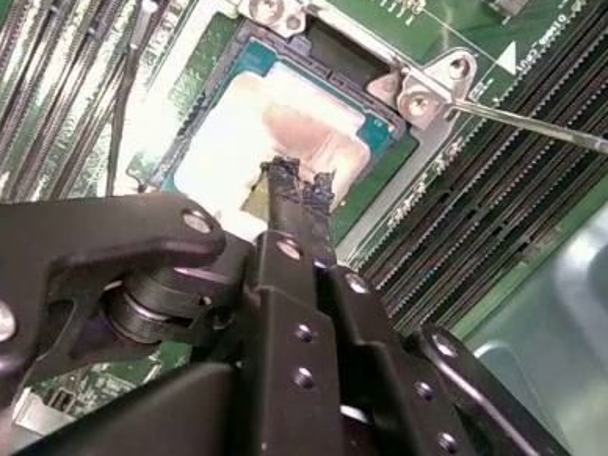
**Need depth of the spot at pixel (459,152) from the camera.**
roughly 18.0 cm

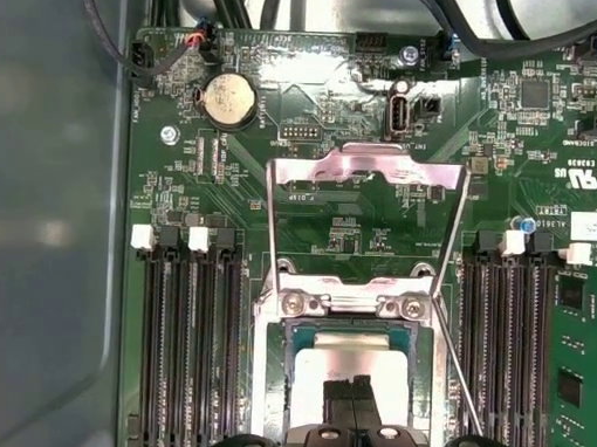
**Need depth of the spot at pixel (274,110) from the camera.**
roughly 18.5 cm

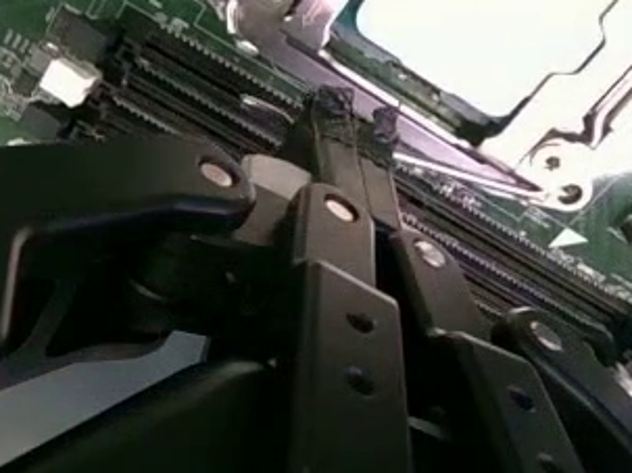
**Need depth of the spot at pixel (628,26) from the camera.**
roughly 16.1 cm

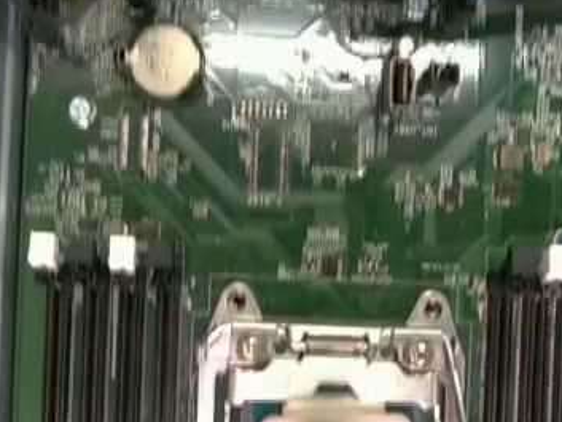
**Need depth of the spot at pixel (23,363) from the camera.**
roughly 17.4 cm

